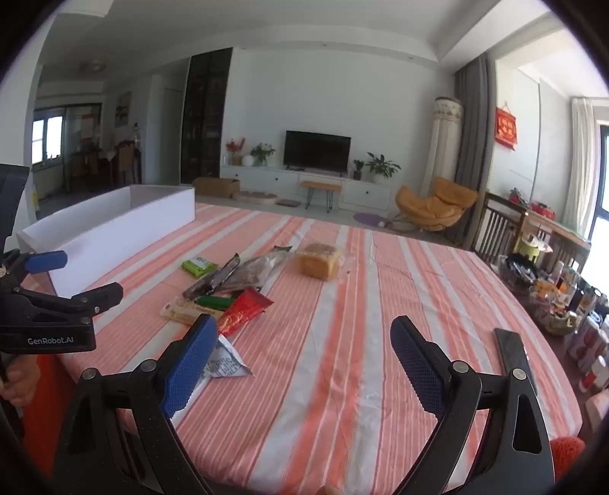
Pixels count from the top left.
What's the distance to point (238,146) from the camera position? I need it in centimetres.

306.2 cm

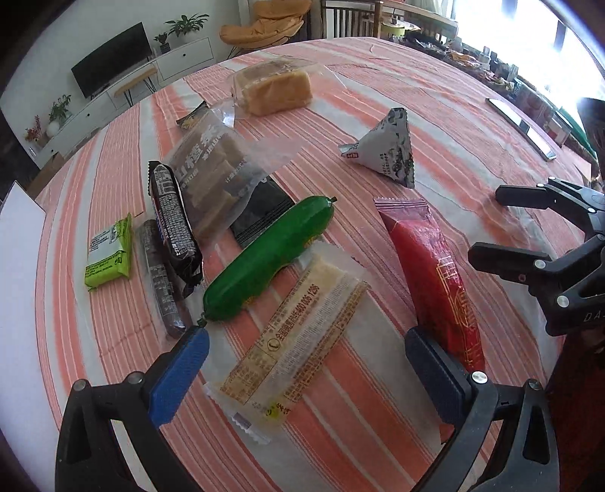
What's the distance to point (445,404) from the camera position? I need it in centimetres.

6.1 cm

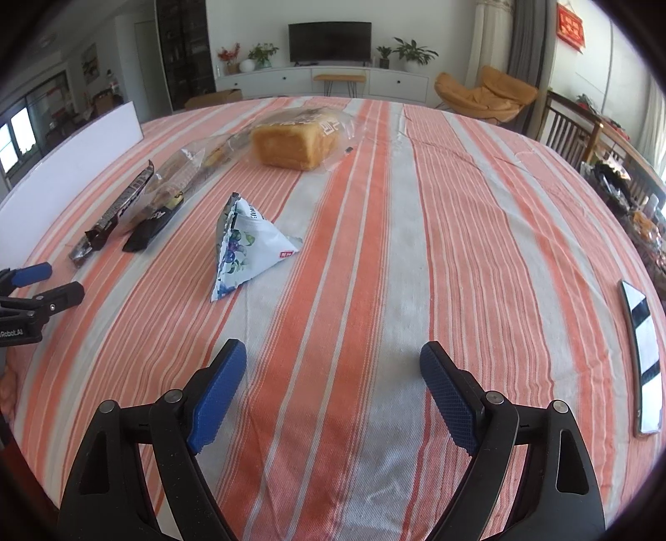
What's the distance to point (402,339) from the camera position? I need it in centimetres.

12.1 cm

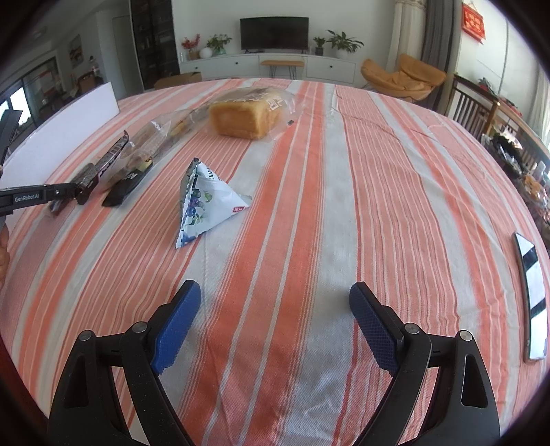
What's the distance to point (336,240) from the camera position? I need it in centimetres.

13.8 cm

